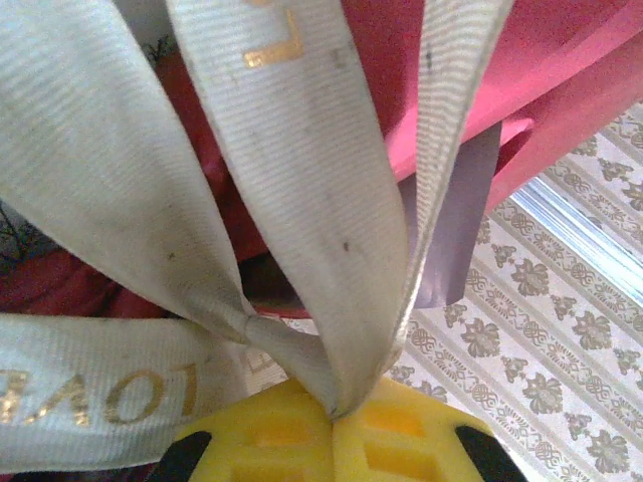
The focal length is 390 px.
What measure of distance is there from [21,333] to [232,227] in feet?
0.125

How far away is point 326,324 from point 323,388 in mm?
12

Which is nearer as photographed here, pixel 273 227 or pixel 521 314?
pixel 273 227

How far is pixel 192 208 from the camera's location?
7.0cm

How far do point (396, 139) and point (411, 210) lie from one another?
18 millimetres

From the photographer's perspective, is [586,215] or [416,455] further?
[586,215]

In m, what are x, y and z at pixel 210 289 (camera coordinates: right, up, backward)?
(-0.022, -0.009, -0.076)

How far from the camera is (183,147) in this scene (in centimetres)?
6.7

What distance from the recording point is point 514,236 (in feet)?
2.302

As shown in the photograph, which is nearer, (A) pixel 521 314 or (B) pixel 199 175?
(B) pixel 199 175

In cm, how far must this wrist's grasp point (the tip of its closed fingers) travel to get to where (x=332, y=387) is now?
2.7

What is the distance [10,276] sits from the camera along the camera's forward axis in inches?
2.93

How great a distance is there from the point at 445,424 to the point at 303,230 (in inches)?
1.56

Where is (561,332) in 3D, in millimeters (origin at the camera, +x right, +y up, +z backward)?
(410, -158, -674)

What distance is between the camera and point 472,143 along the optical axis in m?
0.085

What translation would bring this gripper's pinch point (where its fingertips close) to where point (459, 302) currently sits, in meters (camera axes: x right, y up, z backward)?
(0.232, -0.072, -0.585)

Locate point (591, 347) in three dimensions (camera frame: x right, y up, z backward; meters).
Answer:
(0.460, -0.184, -0.669)

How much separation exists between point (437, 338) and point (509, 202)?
0.283 metres

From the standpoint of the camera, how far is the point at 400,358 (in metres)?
0.659

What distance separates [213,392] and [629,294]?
2.723 ft

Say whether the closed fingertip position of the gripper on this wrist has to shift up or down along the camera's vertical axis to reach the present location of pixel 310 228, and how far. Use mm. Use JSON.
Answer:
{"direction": "up", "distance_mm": 36}

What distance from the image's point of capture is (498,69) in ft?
0.231

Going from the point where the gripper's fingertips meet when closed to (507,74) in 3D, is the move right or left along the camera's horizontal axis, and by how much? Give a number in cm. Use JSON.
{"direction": "right", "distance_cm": 3.2}

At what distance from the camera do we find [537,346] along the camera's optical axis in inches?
26.35

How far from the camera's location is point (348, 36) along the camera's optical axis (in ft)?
0.199
